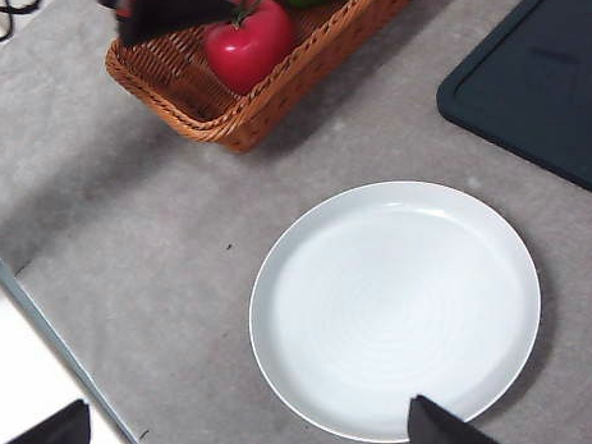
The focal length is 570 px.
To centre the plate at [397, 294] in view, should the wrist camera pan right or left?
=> right
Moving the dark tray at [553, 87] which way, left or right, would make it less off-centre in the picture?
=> left
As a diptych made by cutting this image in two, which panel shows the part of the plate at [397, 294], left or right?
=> right
